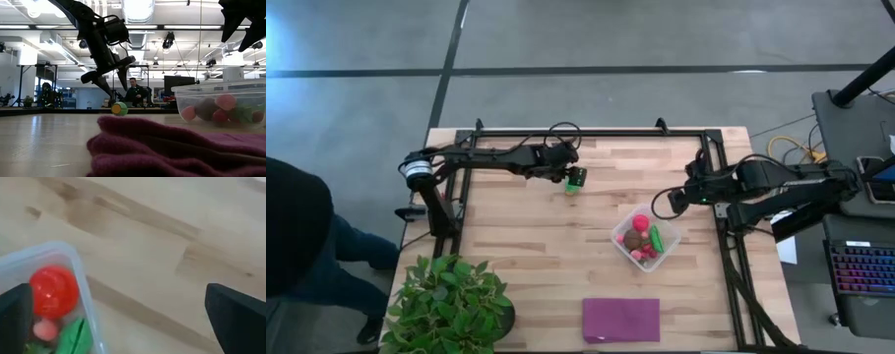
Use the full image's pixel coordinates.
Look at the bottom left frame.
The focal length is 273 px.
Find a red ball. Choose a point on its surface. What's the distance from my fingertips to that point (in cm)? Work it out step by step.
Where the fingertips would meet: pixel (128, 296), depth ≈ 10.9 cm
Red ball: pixel (55, 290), depth ≈ 26.6 cm
Ahead = object depth - fingertip depth = 26.6 - 10.9 = 15.7 cm
Right of the fingertips ≈ -5.7 cm
Down from the fingertips ≈ 2.1 cm
Straight-line distance = √(ahead² + right² + down²) = √(15.7² + (-5.7)² + 2.1²) = 16.8 cm
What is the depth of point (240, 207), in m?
0.291
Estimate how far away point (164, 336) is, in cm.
28.3
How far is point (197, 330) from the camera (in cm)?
27.8
